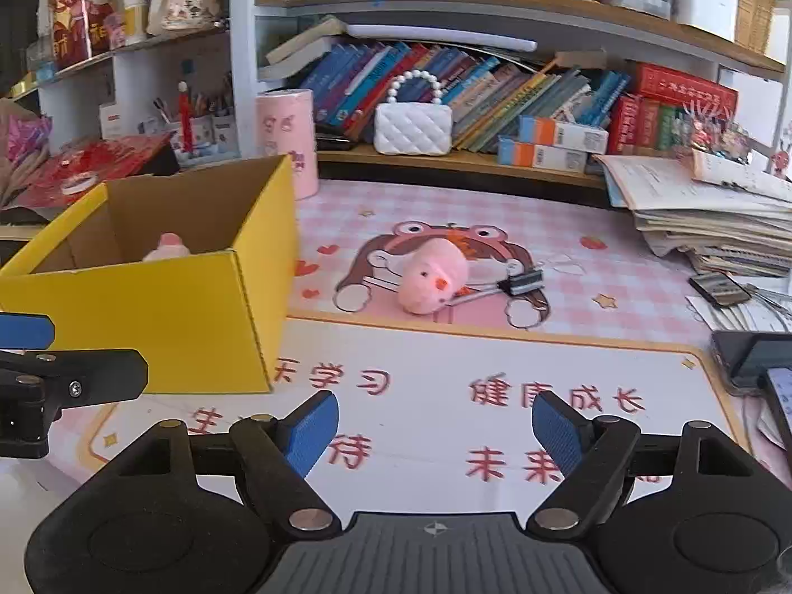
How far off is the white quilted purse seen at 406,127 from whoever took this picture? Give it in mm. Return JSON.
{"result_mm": 635}

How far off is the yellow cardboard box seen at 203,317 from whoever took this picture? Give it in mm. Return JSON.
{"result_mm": 239}

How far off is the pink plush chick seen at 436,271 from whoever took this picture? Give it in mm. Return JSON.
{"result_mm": 360}

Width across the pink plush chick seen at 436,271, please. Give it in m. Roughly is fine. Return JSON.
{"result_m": 0.05}

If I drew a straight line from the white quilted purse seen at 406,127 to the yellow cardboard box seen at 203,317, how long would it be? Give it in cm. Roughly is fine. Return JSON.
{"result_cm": 50}

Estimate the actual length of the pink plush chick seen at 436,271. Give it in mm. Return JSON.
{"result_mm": 72}

